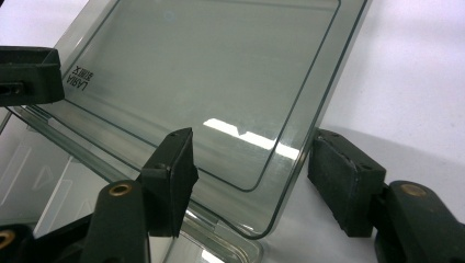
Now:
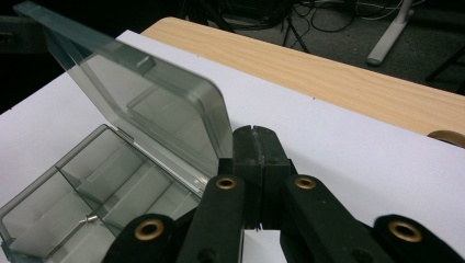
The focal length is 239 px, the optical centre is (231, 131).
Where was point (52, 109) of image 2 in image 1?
out of view
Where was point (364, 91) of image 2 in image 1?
out of view
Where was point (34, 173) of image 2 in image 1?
out of view
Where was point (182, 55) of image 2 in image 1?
out of view
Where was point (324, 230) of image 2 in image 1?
on the gripper
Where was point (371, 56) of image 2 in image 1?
out of view
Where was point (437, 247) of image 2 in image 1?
on the gripper
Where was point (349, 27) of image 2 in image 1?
out of view
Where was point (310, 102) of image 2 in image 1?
out of view
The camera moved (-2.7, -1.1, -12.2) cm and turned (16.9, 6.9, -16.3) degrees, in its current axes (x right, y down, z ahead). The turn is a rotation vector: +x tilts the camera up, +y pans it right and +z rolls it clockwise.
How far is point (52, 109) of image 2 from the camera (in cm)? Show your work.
In image 1: out of view, so can't triangulate
Depth by eye: about 36.3 cm
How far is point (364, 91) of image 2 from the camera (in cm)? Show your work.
In image 1: out of view, so can't triangulate
Depth by eye: about 31.2 cm
